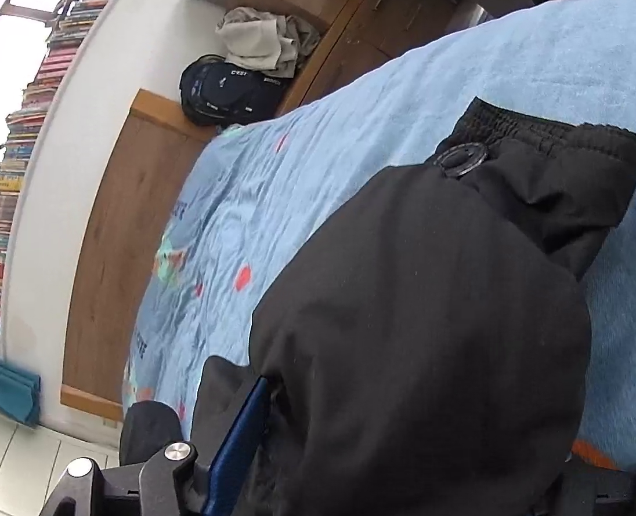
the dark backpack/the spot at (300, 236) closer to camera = the spot at (300, 236)
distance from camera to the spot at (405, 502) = 0.07 m
